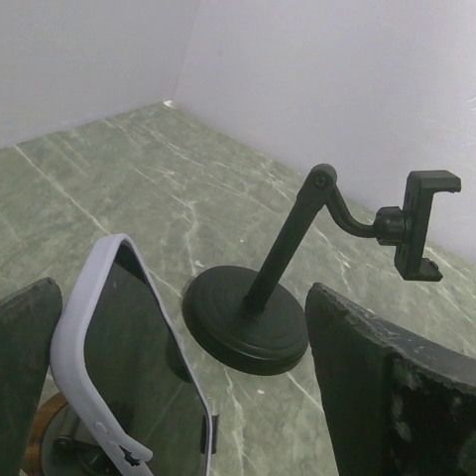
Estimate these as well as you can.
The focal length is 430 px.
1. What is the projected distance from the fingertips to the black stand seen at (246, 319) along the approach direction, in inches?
3.6 in
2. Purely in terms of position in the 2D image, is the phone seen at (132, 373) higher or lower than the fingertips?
lower
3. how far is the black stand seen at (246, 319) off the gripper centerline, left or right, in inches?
right by 1.7 in
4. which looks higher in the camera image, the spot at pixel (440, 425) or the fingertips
the fingertips
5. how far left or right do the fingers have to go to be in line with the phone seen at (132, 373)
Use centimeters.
left by 2.0 cm
